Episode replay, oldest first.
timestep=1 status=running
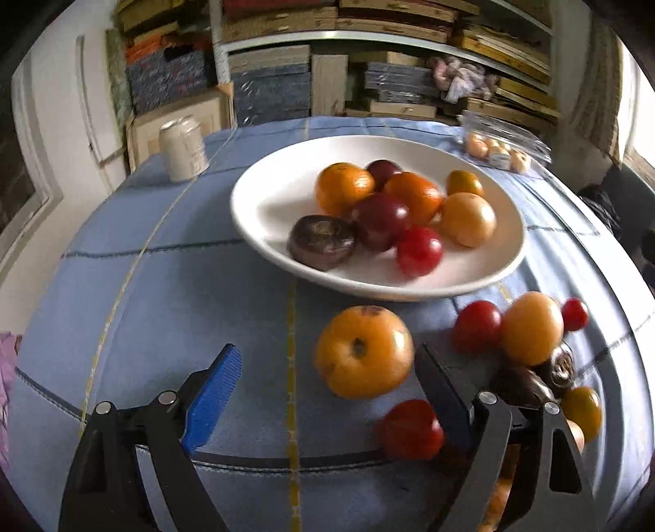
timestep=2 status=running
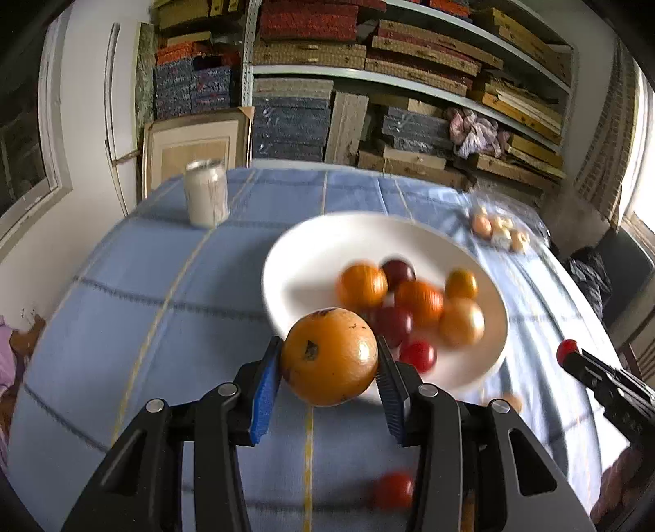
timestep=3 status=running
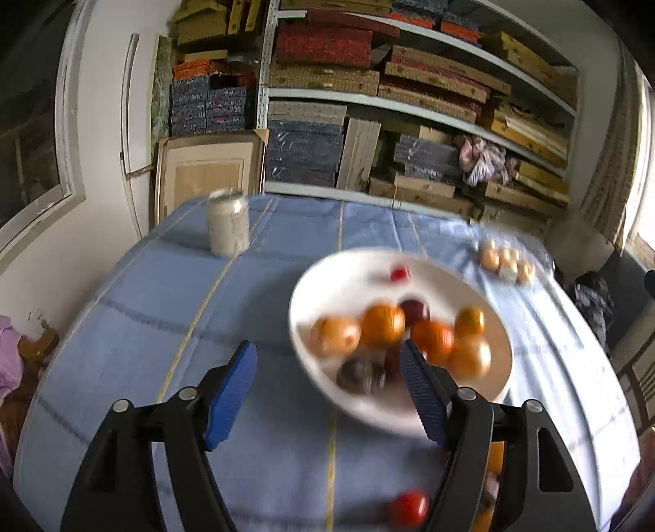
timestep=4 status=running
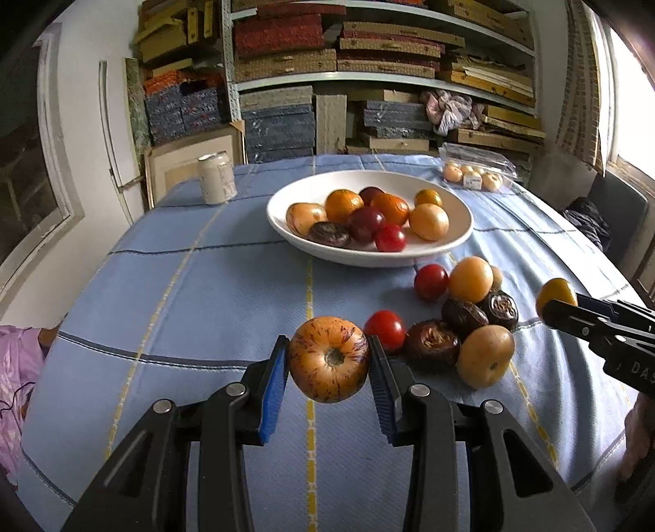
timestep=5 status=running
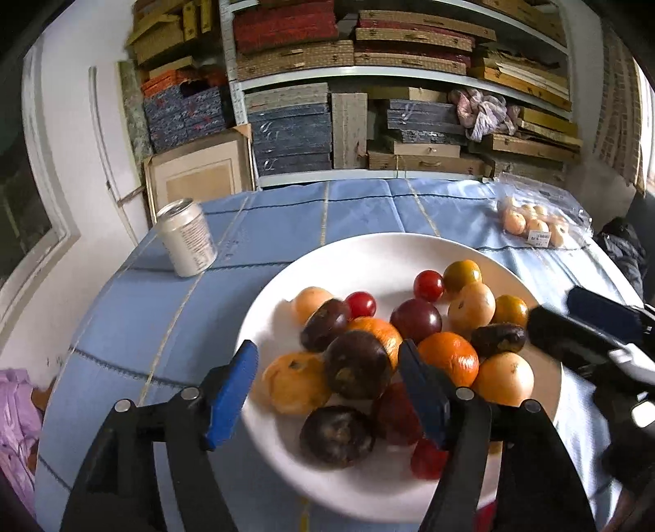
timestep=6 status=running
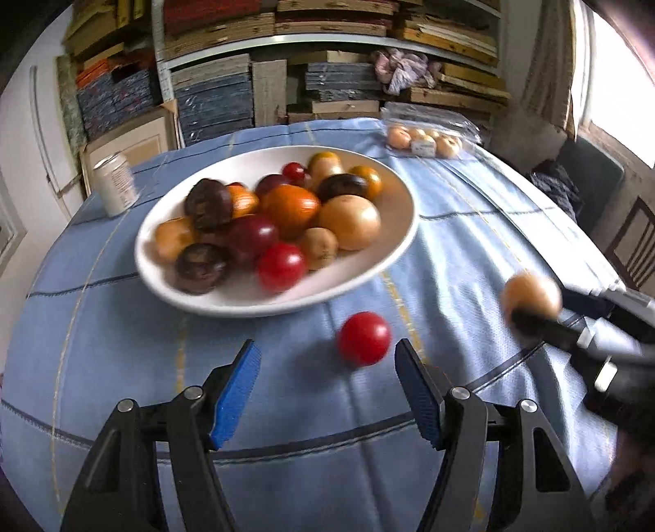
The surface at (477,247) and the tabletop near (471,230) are 0.030 m apart.
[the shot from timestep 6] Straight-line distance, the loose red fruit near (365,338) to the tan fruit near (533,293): 0.102 m.
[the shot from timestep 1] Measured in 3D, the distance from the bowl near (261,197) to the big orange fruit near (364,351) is 0.165 m.
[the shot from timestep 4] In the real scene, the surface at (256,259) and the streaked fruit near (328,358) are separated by 0.192 m, point to point.
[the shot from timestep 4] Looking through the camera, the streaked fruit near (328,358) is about 0.106 m away.
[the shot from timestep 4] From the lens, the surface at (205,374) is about 0.163 m away.
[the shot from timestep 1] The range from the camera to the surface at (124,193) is 0.294 m.
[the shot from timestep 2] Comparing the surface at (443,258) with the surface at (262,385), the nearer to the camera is the surface at (262,385).
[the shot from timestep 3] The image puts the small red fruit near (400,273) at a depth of 0.340 m.
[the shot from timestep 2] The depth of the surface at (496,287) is 0.245 m.
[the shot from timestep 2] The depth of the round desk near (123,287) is 0.225 m.
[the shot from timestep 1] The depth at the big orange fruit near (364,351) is 0.108 m.
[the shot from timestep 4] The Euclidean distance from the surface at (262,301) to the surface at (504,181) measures 0.552 m.
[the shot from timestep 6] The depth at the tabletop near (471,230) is 0.235 m.
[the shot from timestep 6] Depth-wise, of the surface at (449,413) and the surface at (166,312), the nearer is the surface at (449,413).
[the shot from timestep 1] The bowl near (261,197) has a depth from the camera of 0.211 m.
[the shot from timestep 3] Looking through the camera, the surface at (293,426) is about 0.183 m away.
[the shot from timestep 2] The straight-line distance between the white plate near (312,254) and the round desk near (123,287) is 0.235 m.
